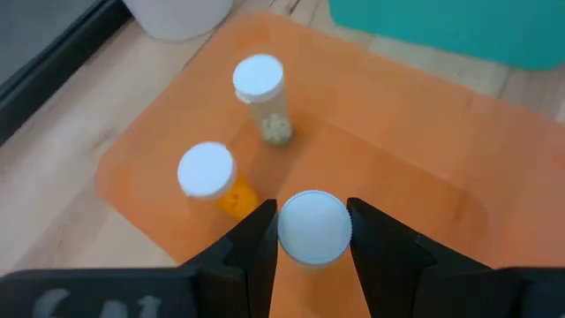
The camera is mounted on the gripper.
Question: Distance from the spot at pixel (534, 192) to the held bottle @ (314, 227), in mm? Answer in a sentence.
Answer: A string stretched from the held bottle @ (314, 227) to the spot at pixel (534, 192) would measure 154 millimetres.

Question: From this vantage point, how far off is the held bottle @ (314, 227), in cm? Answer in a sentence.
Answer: The distance between the lens and the held bottle @ (314, 227) is 9.4 centimetres.

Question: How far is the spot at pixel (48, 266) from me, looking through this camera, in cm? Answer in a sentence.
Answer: Relative to the camera, the spot at pixel (48, 266) sits at a depth of 19.0 centimetres.

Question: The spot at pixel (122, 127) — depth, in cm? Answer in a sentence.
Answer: The spot at pixel (122, 127) appears at a camera distance of 22.8 centimetres.

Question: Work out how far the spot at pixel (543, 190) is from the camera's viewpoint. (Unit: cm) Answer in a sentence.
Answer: In this image, the depth of the spot at pixel (543, 190) is roughly 16.5 centimetres.

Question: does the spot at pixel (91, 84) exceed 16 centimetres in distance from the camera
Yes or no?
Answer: yes

